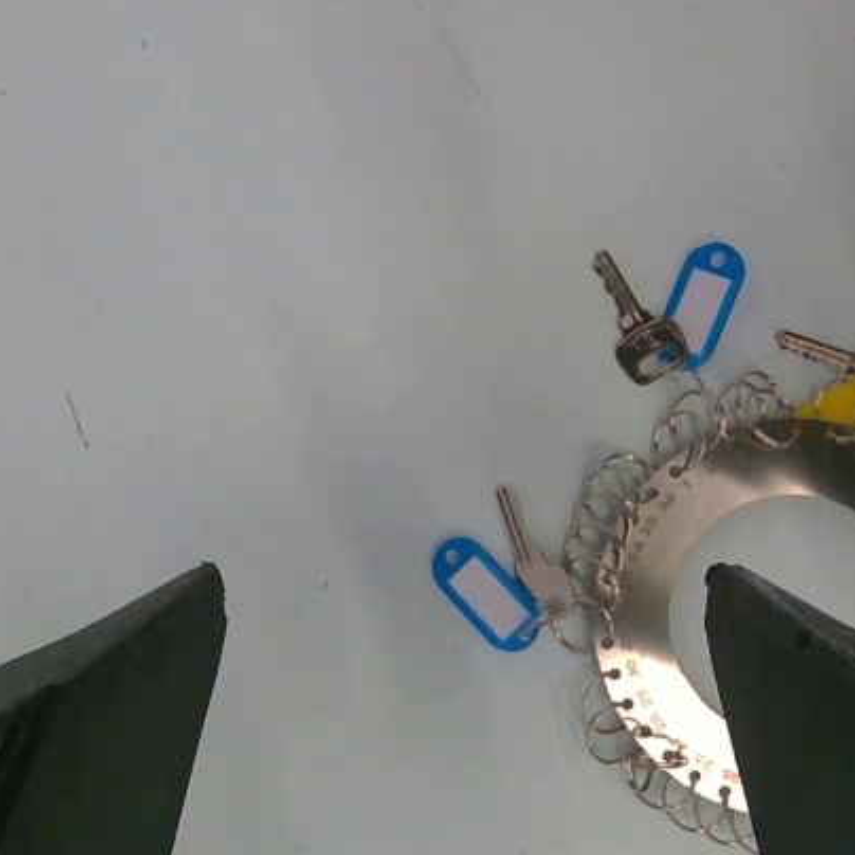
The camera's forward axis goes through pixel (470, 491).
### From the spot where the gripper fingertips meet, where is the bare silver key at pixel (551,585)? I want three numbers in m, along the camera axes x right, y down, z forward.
(0.031, 0.017, 0.152)

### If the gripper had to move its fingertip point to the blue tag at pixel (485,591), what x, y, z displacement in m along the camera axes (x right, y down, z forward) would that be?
(0.007, 0.019, 0.155)

